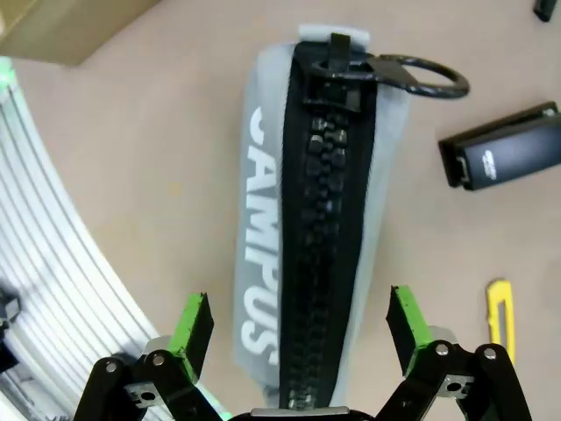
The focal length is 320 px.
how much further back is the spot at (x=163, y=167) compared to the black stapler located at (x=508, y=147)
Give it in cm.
Approximately 4.7 cm
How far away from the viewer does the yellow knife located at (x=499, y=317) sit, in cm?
Approximately 22.4 cm
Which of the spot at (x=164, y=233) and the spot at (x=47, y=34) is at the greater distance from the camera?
The spot at (x=164, y=233)
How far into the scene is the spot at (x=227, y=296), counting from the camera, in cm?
Approximately 22.1 cm
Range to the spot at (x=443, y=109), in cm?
Approximately 18.2 cm
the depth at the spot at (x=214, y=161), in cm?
Approximately 19.6 cm
